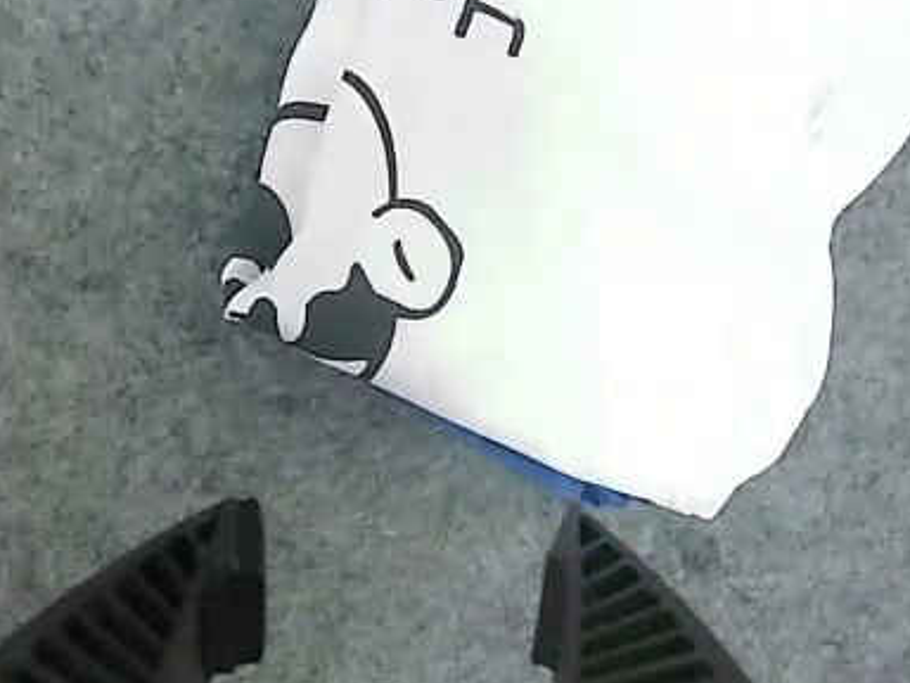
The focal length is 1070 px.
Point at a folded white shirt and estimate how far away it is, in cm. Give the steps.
Location: (624, 195)
Edge pixels: (303, 29), (832, 238)
Span in pixels = √((832 − 303)² + (238 − 29)²) = 569 px
Real span ≈ 14.2 cm
Depth = focal length × real span ÷ span in pixels = 1070 × 14.2 ÷ 569 = 26.7 cm
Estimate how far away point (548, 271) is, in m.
0.251
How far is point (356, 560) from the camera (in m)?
0.291
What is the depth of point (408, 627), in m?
0.293
